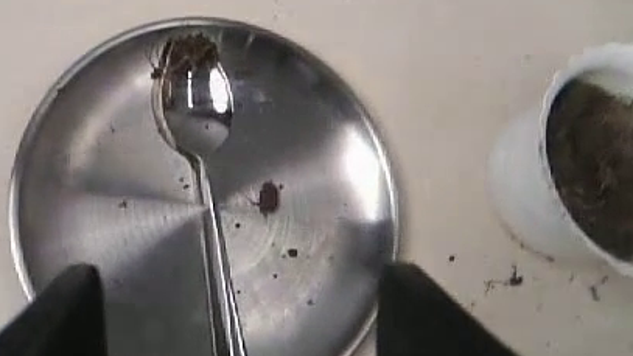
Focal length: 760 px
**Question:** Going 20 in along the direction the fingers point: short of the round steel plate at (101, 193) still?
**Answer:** No.

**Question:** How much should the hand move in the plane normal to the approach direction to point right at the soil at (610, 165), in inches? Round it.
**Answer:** Right: 8 in and down: 4 in.

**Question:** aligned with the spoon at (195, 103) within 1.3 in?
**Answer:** No.

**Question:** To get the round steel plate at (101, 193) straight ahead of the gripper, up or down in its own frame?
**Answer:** Down.

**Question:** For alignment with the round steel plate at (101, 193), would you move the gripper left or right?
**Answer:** Left.

